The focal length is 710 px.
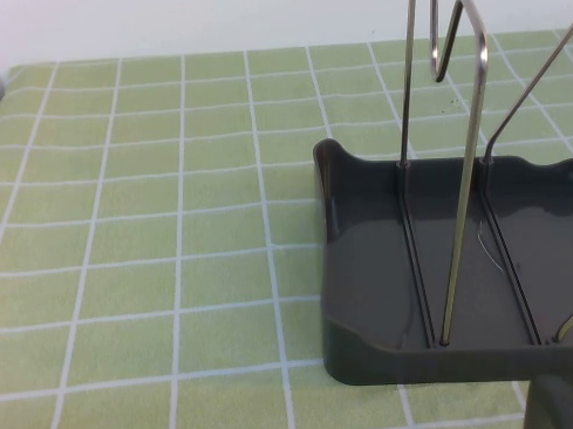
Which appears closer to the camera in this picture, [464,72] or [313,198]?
[313,198]

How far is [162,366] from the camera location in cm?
33.2

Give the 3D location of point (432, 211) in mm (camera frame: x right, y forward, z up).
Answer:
(88, 421, 2)

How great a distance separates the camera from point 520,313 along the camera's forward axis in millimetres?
352

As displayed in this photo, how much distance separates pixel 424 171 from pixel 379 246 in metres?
0.06

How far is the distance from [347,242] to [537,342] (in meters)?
0.12

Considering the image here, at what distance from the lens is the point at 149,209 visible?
1.425 feet

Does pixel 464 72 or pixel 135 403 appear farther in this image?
pixel 464 72

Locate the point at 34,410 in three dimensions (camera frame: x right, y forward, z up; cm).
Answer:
(-11.1, 31.4, -8.7)

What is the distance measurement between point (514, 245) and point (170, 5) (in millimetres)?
348

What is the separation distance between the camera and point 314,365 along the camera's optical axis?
0.33m

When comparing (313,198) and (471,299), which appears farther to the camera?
(313,198)

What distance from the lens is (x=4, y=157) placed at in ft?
1.60

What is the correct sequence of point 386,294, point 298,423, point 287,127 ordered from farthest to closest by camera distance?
point 287,127 → point 386,294 → point 298,423

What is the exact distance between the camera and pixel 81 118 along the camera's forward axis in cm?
53.0

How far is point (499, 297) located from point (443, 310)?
0.03 meters

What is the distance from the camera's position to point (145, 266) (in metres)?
0.39

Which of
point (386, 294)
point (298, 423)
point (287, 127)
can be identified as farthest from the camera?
point (287, 127)

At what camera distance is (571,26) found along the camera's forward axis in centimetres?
59.8

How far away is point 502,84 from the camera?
547mm

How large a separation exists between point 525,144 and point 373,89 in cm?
12.8

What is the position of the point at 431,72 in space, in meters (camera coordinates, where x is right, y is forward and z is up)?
(0.112, 0.552, 0.110)

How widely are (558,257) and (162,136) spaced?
276 mm
